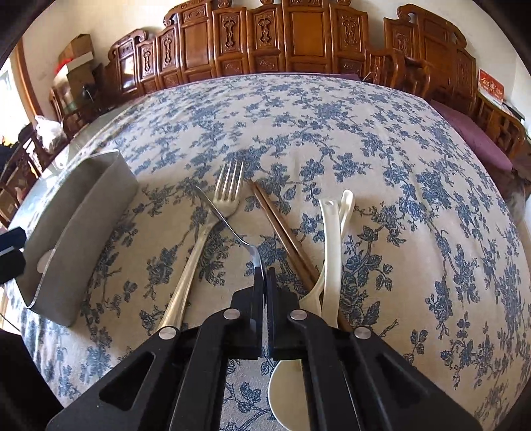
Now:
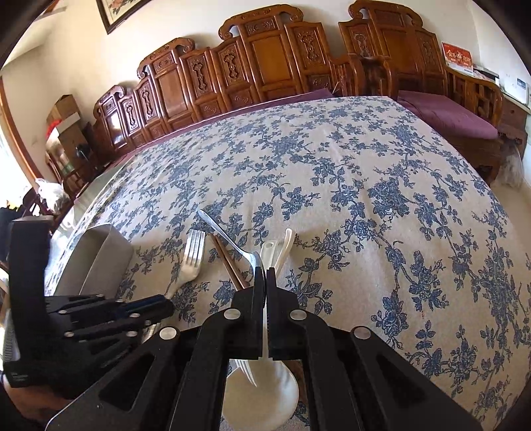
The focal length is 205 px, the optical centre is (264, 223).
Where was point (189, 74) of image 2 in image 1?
[218, 29]
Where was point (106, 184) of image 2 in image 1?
[111, 121]
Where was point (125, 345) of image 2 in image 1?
moved
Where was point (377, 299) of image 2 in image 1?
[430, 282]
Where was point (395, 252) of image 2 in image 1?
[443, 240]
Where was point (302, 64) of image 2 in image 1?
[337, 45]
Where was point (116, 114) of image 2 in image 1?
[132, 58]
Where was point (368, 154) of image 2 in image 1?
[412, 143]
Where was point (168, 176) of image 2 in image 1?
[188, 116]
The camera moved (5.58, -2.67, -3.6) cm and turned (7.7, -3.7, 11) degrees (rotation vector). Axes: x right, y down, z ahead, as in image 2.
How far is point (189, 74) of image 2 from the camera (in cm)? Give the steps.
In image 1: (218, 29)
Lens distortion: too large to triangulate
Estimated depth: about 101.5 cm
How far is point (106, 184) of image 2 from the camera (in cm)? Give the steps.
In image 1: (111, 121)
Lens distortion: too large to triangulate
Estimated depth: about 58.2 cm
